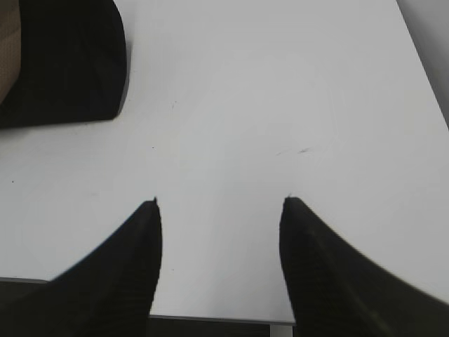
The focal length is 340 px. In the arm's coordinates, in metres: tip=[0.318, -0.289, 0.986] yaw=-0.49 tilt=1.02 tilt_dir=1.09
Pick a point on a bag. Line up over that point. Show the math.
Bag: at (64, 63)
Spot straight below the gripper: (222, 321)
Error right in the image ≈ -0.160 m
Error up in the image ≈ 0.233 m
Image right, in the arm's axes = (cos(yaw), sin(yaw)) = (cos(-0.49), sin(-0.49)) = (0.882, -0.471)
Image up, in the arm's axes = (-sin(yaw), cos(yaw)) = (0.471, 0.882)
Move = error right × image right + error up × image up = -0.160 × (0.882, -0.471) + 0.233 × (0.471, 0.882) = (-0.031, 0.281) m
New position = tip + move = (0.318, -0.289) + (-0.031, 0.281) = (0.287, -0.008) m
Length of the move = √((-0.031)² + 0.281²) = 0.283 m
Lined up to begin with (within 0.02 m)? 0.283 ≥ 0.02, so no
